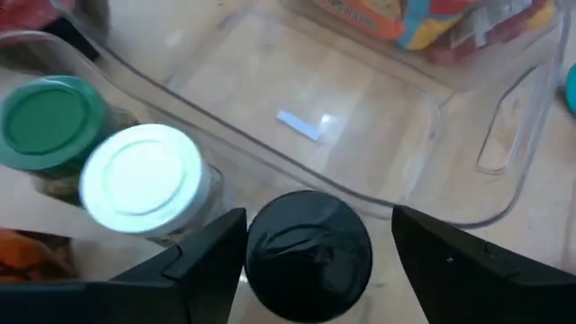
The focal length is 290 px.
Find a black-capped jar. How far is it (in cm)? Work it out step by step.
Location: (309, 255)
Edge pixels: (246, 256), (372, 256)
Span in pixels = 372 - 246 = 126 px
True span ≈ 3.8 cm
Depth = focal length × true span / span in pixels = 290 × 3.8 / 126 = 8.7 cm
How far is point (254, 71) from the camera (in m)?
0.266
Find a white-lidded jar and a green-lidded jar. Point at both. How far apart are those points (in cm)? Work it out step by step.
White-lidded jar: pixel (144, 183), depth ≈ 11.0 cm
Green-lidded jar: pixel (51, 125), depth ≈ 11.6 cm
Gap across the image ≈ 4.7 cm
Depth gap = 11.6 - 11.0 = 0.6 cm
Total distance = √(gap across the image² + depth gap²) = √(4.7² + 0.6²) = 4.7 cm
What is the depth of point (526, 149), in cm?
24.7
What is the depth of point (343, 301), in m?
0.084
